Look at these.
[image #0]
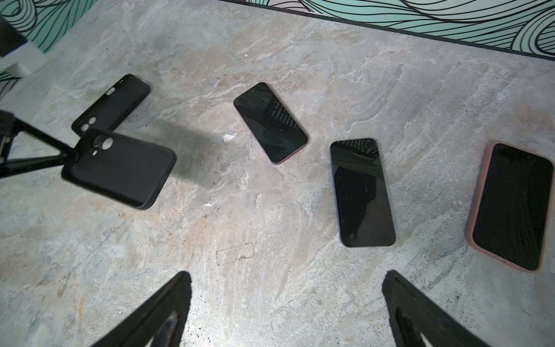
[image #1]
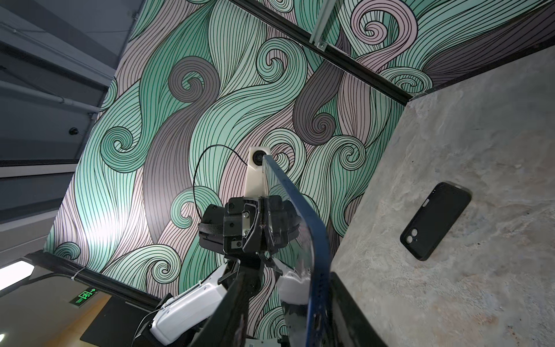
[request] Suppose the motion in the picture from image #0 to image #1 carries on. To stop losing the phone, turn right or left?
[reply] Right.
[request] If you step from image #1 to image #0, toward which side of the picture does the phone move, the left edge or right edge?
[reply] Left edge.
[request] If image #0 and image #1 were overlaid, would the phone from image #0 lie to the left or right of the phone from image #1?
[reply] Left.
